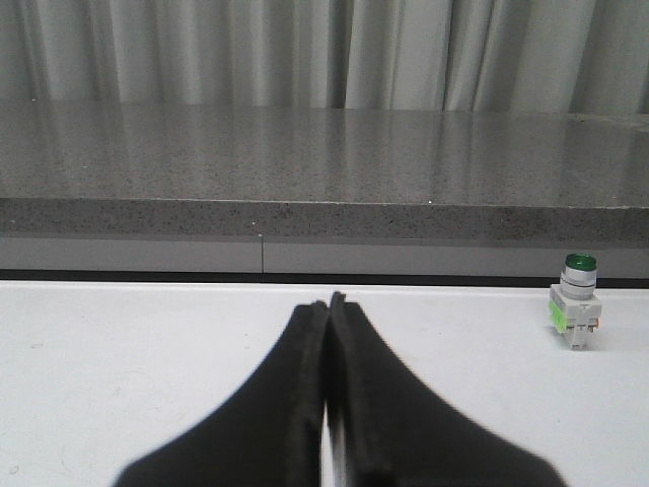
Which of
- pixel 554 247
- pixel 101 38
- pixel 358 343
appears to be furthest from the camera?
pixel 101 38

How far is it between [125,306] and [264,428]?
0.470m

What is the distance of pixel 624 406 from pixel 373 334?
1.210ft

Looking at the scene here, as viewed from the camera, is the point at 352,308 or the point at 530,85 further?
the point at 530,85

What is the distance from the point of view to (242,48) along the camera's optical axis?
1067mm

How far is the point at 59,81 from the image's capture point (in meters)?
1.082

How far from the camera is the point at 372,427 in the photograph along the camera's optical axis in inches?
2.66

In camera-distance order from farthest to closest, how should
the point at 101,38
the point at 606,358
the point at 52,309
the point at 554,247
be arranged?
the point at 101,38, the point at 554,247, the point at 52,309, the point at 606,358

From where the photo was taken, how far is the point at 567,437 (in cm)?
34.9

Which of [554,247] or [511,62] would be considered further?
[511,62]

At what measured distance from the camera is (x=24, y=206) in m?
0.506

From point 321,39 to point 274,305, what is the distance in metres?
0.711

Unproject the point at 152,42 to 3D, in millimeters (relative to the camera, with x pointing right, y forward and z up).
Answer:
(-373, 1080, 385)

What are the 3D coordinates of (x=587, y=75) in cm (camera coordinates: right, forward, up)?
(59.7, 114.2, 33.1)

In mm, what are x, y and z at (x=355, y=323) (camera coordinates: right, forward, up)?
(7, 109, -22)

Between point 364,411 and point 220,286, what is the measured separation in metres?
0.482

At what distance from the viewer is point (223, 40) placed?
1080 mm

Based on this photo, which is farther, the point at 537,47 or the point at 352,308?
the point at 537,47

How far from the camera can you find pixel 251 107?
1.076 meters

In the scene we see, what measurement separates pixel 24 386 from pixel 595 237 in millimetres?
539

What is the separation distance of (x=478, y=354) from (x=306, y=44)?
819 millimetres

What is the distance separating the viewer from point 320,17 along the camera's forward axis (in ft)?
3.359

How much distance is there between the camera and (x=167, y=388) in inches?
15.25
